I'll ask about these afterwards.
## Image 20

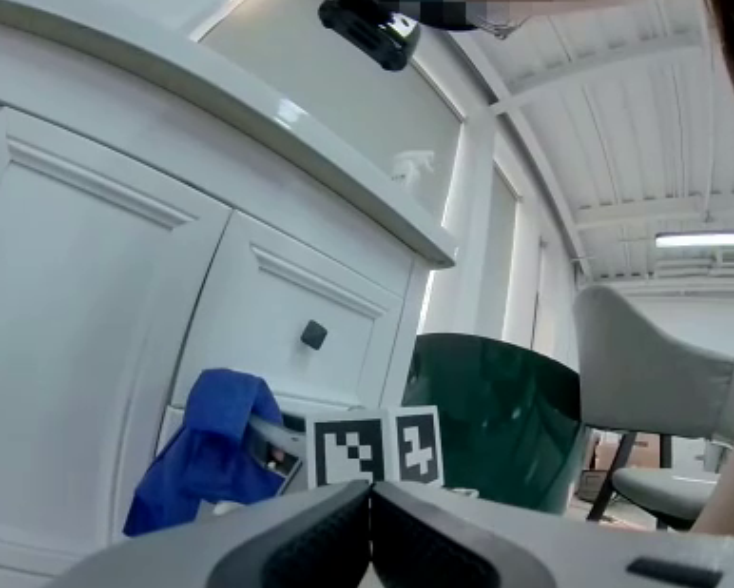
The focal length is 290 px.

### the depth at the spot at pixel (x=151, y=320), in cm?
~25 cm.

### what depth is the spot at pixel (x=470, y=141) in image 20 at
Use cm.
~190 cm.

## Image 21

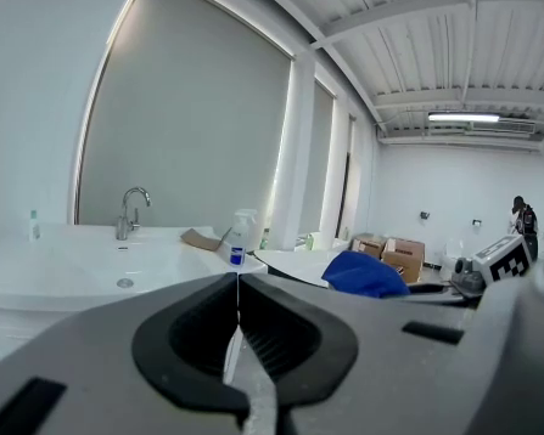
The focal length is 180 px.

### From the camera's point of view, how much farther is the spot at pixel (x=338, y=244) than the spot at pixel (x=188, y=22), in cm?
~222 cm.

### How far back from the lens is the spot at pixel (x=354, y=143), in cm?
~306 cm.

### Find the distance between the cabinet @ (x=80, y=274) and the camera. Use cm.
~36 cm.

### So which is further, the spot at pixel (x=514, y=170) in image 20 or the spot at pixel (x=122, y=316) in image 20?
The spot at pixel (x=514, y=170) in image 20.

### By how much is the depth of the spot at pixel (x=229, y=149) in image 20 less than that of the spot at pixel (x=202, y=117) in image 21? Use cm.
73 cm.

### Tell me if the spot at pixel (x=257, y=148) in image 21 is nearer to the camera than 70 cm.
No.

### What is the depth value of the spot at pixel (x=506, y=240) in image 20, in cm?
~242 cm.

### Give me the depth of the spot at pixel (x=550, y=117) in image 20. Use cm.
~216 cm.

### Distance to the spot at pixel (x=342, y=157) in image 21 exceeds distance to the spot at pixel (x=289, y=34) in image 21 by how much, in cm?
~123 cm.

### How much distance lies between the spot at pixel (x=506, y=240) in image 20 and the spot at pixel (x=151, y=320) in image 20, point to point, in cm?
~265 cm.

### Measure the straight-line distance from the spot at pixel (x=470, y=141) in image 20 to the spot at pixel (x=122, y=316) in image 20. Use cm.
~221 cm.

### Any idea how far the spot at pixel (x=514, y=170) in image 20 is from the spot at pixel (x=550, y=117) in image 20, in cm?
~59 cm.

